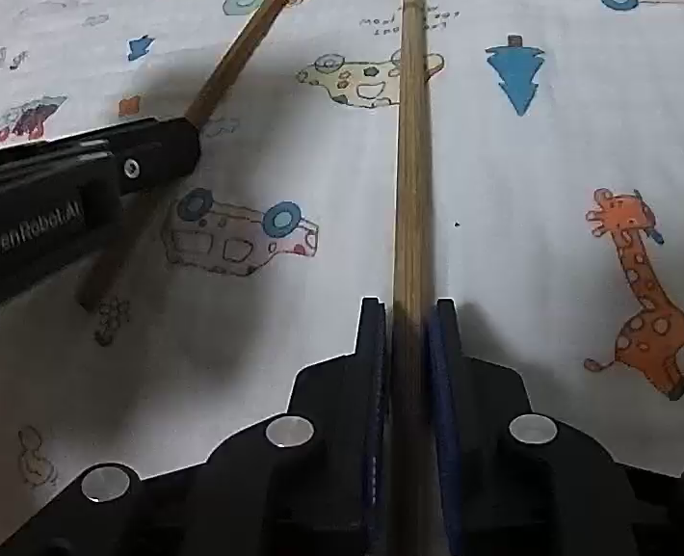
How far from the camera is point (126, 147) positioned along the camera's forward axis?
0.157 meters

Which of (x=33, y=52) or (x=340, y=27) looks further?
(x=33, y=52)

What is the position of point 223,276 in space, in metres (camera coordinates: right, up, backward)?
(-0.032, 0.000, -0.160)

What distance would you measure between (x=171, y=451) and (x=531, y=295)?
0.093 m

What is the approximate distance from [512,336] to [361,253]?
0.145ft

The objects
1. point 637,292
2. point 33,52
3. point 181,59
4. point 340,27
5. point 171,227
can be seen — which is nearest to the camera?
point 637,292

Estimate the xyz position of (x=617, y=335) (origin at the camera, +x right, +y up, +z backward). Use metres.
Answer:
(0.058, -0.014, -0.117)

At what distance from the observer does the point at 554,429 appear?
3.09 inches

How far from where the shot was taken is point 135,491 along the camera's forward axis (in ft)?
0.233

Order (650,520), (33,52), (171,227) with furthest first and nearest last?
(33,52), (171,227), (650,520)

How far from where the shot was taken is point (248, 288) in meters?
0.155

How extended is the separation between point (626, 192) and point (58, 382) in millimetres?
164

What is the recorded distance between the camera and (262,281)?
0.155 metres

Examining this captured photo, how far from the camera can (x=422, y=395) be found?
0.397 feet

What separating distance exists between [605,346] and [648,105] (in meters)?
0.074

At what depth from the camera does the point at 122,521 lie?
6.6 centimetres

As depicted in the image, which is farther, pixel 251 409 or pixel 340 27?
pixel 340 27

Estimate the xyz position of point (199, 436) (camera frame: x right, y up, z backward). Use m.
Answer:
(-0.034, -0.039, -0.137)

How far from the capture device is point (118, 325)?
16.3 centimetres

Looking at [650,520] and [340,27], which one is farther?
[340,27]

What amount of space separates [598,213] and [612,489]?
3.30 inches

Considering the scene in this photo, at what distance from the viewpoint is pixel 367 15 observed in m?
0.204

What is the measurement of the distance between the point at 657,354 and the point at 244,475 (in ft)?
0.284
